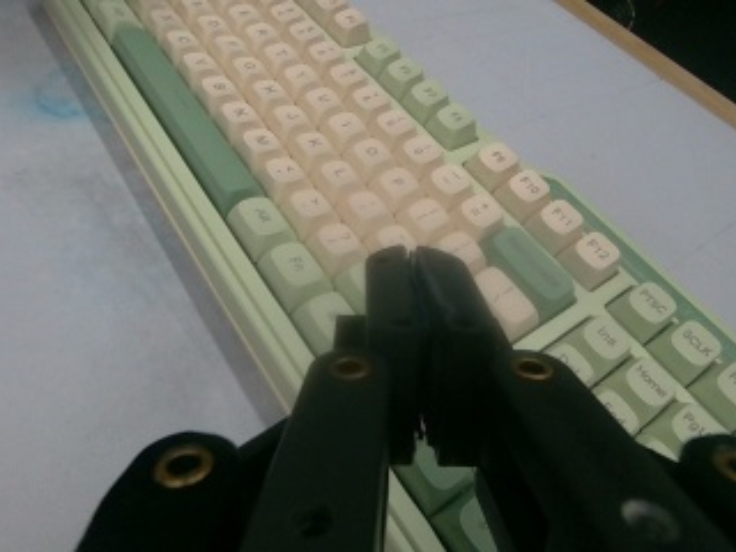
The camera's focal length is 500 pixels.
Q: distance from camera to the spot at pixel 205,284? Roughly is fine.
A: 19 centimeters
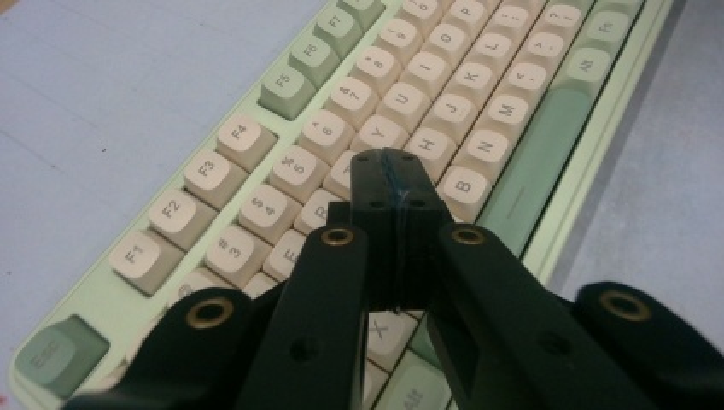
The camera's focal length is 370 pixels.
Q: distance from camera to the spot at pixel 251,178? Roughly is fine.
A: 14 centimeters
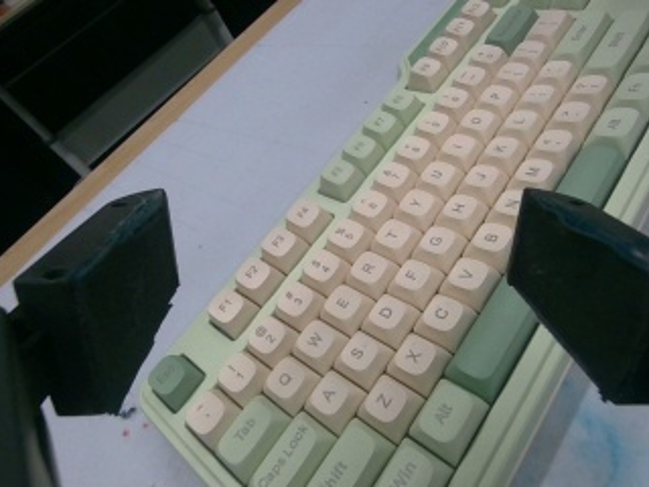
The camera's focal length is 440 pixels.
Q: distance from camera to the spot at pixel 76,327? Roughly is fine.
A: 7 centimeters
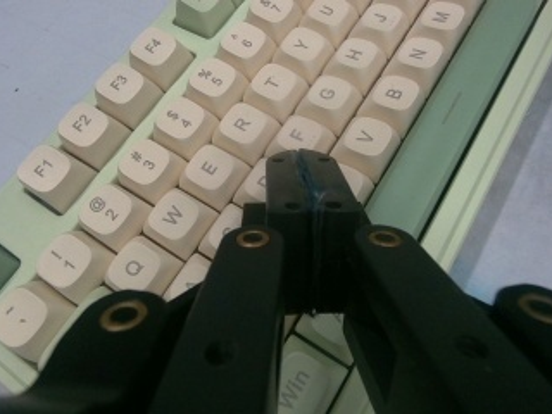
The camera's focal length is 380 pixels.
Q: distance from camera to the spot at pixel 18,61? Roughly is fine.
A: 20 centimeters
